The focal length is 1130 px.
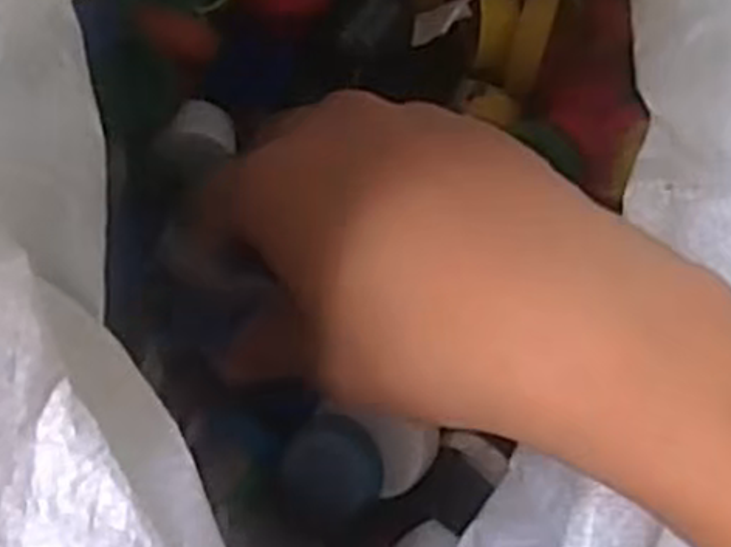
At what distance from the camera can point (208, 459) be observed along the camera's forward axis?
33.6cm

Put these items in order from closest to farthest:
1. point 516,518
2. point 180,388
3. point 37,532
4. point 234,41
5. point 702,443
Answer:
point 37,532 < point 702,443 < point 516,518 < point 180,388 < point 234,41

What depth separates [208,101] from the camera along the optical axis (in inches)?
14.70

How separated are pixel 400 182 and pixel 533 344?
0.049 meters

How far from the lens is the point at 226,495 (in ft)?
1.100

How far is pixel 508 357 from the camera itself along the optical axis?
22.9cm

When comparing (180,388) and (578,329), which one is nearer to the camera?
(578,329)

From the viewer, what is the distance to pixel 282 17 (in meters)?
0.370

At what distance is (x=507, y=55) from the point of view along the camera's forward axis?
0.389m

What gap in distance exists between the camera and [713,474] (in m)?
0.219

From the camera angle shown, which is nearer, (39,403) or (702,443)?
(39,403)

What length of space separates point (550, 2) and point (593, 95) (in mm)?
38

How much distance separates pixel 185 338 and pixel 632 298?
154 millimetres

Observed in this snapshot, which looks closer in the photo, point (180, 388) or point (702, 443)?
point (702, 443)

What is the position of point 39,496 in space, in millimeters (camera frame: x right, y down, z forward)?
(-53, 36, 184)

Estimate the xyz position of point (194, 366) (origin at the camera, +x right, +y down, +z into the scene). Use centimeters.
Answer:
(-5.1, 2.8, 33.8)

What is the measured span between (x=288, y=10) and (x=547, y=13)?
89mm

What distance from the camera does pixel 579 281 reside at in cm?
22.9

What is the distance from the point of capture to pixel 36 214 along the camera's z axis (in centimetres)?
20.0

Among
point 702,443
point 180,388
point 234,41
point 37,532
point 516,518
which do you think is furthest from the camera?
point 234,41

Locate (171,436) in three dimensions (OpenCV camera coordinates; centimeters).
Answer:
(-3.7, 3.1, 21.2)

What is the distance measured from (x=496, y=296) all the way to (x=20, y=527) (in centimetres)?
10.3
